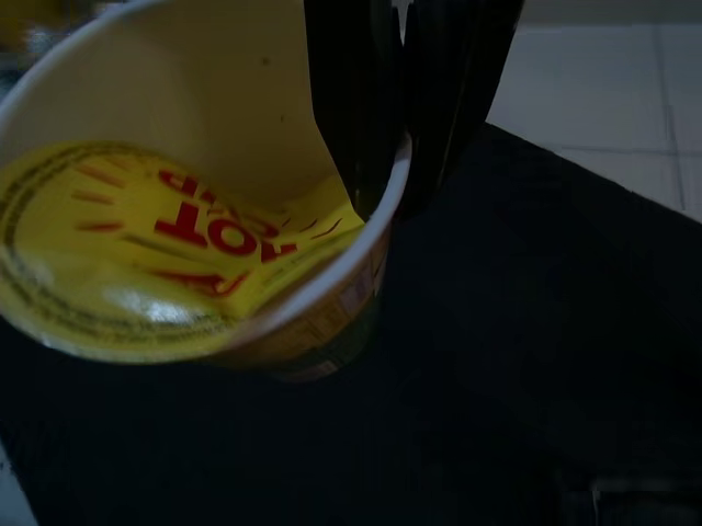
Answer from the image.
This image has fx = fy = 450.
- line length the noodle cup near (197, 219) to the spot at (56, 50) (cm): 4
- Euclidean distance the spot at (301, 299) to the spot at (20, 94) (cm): 6
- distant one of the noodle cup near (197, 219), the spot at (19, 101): noodle cup near (197, 219)
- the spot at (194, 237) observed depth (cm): 10
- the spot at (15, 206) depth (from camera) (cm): 7
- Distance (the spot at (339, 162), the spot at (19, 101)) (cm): 6
